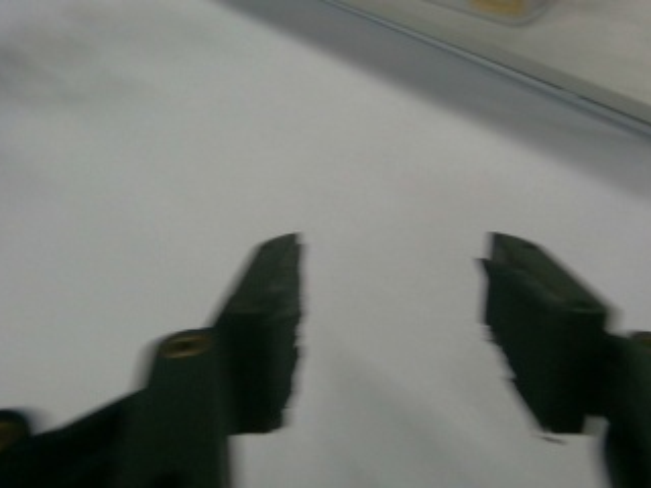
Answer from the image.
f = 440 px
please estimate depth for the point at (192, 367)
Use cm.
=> around 6.5 cm
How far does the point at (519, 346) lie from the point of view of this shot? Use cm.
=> around 8.0 cm
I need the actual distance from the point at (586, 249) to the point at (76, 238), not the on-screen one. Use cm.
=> around 24.1 cm
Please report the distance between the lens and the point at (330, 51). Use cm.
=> around 29.2 cm
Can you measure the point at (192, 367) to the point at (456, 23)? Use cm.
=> around 27.3 cm
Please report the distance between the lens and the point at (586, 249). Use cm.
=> around 18.3 cm
